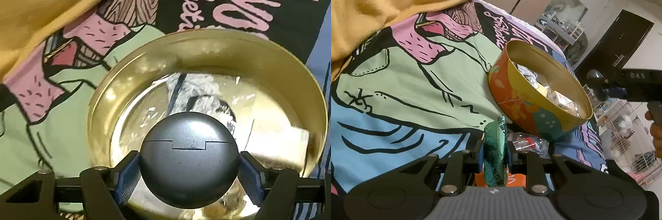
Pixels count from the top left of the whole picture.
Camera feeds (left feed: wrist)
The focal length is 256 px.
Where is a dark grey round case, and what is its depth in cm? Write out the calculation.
Pixel: (188, 158)
Edges: (151, 128), (226, 192)
Apparent size = √((226 - 151)² + (192 - 128)²) = 99 px
Physical size ≈ 5.0 cm
Depth = focal length · physical size / apparent size = 256 · 5.0 / 99 = 12.9 cm
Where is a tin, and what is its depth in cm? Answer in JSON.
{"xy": [294, 70], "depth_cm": 31.0}
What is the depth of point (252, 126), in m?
0.303
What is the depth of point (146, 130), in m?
0.344
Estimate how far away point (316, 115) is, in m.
0.269
